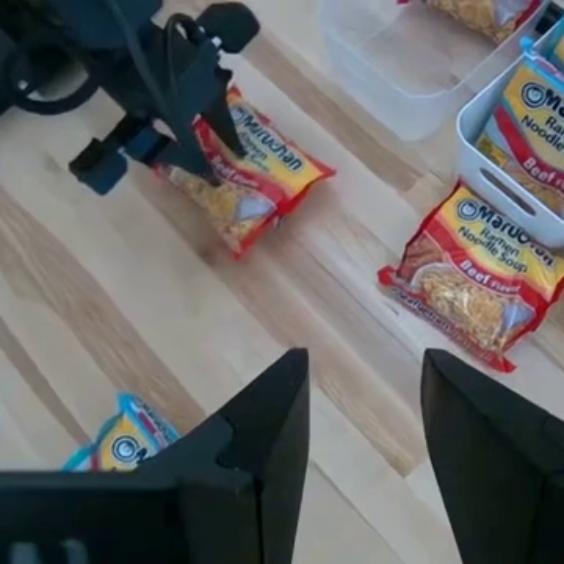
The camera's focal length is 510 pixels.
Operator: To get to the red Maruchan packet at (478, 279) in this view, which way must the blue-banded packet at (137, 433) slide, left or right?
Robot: Right.
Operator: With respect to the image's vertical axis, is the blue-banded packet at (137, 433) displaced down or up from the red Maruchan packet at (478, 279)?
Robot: Down.
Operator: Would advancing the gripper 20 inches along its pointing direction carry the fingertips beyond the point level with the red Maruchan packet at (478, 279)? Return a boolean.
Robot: True
